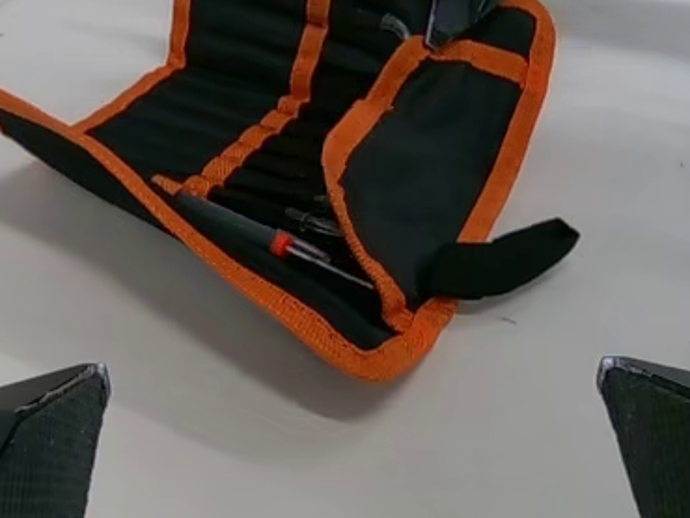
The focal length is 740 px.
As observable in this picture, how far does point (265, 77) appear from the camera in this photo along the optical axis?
0.318 metres

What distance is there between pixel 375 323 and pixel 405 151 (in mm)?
83

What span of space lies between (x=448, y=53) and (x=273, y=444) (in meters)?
0.183

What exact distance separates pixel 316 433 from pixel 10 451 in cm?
13.2

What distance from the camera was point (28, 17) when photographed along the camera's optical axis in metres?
0.376

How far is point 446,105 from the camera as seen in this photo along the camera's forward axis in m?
0.290

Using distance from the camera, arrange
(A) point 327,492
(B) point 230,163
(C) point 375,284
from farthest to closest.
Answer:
(B) point 230,163 > (C) point 375,284 > (A) point 327,492

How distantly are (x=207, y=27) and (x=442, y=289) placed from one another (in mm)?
170

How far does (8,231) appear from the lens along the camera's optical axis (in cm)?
24.5

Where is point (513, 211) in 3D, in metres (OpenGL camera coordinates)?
(0.063, 0.018, -0.282)

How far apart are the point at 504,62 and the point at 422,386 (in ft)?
0.497

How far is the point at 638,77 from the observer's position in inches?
14.74

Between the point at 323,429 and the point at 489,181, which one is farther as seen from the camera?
the point at 489,181

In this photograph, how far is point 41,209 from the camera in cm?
25.5

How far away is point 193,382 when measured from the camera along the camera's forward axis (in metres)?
0.202

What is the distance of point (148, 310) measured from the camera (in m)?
0.222

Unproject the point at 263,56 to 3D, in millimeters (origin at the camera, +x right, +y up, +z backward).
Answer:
(-35, 86, -317)

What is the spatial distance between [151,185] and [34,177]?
6.4 centimetres

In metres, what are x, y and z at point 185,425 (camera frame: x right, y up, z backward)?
(-0.042, -0.044, -0.190)

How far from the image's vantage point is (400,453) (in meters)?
0.191

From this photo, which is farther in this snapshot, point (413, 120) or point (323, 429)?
point (413, 120)

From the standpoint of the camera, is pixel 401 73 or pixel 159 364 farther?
pixel 401 73

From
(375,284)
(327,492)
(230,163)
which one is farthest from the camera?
(230,163)
